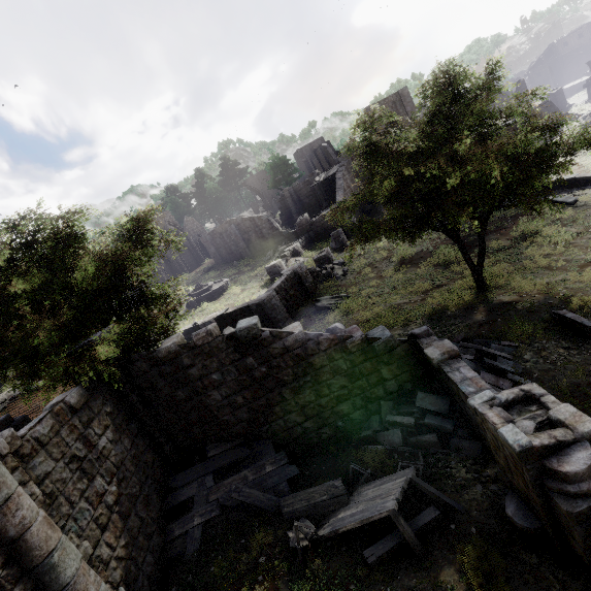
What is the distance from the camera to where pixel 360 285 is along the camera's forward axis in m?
22.7

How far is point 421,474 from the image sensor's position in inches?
326

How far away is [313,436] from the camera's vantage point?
36.1 ft

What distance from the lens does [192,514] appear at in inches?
376

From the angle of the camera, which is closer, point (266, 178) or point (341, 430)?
point (341, 430)

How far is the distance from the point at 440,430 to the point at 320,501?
3844mm

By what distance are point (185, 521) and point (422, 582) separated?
247 inches

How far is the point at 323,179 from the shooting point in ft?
134

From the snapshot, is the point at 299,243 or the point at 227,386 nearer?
the point at 227,386

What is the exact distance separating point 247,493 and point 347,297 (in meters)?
13.4

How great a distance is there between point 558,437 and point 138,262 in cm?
1156

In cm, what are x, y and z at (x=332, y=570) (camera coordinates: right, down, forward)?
(79, 591, 740)

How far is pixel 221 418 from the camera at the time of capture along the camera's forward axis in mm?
10681

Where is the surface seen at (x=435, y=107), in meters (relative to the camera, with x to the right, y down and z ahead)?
(5.40, -7.27, 12.52)

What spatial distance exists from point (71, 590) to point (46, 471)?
2227 mm

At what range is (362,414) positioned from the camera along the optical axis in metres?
11.0

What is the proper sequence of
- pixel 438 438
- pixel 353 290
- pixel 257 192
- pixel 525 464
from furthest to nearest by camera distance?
pixel 257 192 → pixel 353 290 → pixel 438 438 → pixel 525 464

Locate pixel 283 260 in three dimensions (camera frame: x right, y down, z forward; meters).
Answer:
(-1.27, -3.57, 32.76)

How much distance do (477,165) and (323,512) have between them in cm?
1123

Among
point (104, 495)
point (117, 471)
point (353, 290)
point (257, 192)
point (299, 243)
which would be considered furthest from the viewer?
point (257, 192)

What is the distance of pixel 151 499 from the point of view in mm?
9369

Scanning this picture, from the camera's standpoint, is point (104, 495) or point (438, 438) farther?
point (438, 438)

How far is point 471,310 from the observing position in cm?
1448
